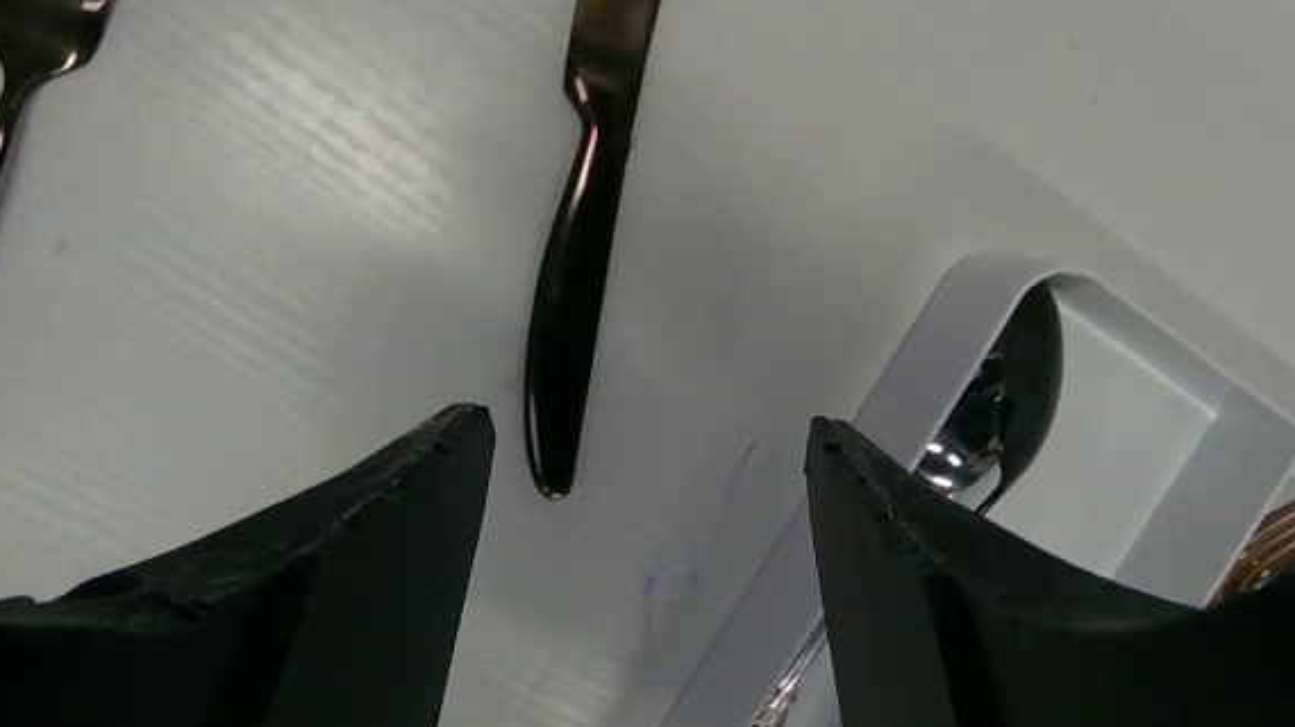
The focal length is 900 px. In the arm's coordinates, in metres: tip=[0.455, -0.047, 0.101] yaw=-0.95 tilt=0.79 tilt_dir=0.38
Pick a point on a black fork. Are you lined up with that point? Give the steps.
Black fork: pixel (21, 28)
Going straight down, the gripper lands at: (583, 357)
Offset right in the picture ≈ -0.123 m
Offset up in the picture ≈ 0.077 m
Picture right, in the arm's axes = (cos(yaw), sin(yaw)) = (cos(-0.95), sin(-0.95)) = (0.582, -0.813)
Picture up, in the arm's axes = (-sin(yaw), cos(yaw)) = (0.813, 0.582)
Move = offset right × picture right + offset up × picture up = -0.123 × (0.582, -0.813) + 0.077 × (0.813, 0.582) = (-0.009, 0.145) m
New position = tip + move = (0.455, -0.047) + (-0.009, 0.145) = (0.446, 0.098) m
Distance to move = √((-0.009)² + 0.145²) = 0.145 m
Lined up (within 0.02 m)? 0.145 ≥ 0.02, so no
